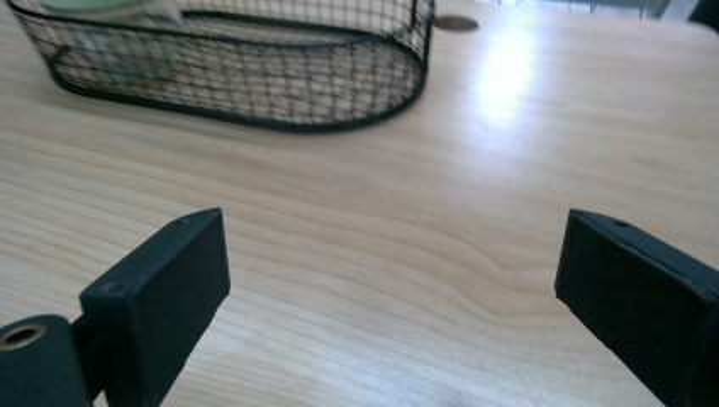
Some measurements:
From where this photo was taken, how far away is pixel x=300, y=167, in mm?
About 215 millimeters
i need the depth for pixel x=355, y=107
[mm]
About 255 millimeters
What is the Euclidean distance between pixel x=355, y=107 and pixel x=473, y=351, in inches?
About 6.8 inches
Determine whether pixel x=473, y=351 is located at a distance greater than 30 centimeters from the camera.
No
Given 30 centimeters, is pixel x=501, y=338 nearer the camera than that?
Yes
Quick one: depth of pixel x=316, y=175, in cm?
About 21.0 centimeters
